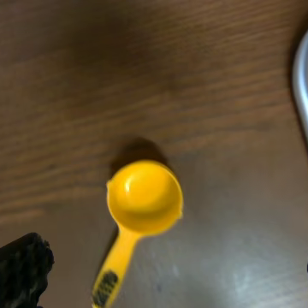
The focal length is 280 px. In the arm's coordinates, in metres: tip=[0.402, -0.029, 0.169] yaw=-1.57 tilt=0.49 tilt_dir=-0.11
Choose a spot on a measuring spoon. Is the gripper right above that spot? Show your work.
Measuring spoon: pixel (145, 197)
Where the gripper would land: (171, 195)
Offset right in the picture ≈ -0.025 m
Offset up in the picture ≈ -0.002 m
Picture right, in the arm's axes = (cos(yaw), sin(yaw)) = (cos(-1.57), sin(-1.57)) = (0.001, -1.000)
Picture up, in the arm's axes = (-sin(yaw), cos(yaw)) = (1.000, 0.001)
Move = offset right × picture right + offset up × picture up = -0.025 × (0.001, -1.000) + (-0.002) × (1.000, 0.001) = (-0.002, 0.025) m
Goal = tip + move = (0.402, -0.029) + (-0.002, 0.025) = (0.400, -0.004) m
Length of the move = √((-0.002)² + 0.025²) = 0.025 m
Lined up (within 0.02 m)? 0.025 ≥ 0.02, so no
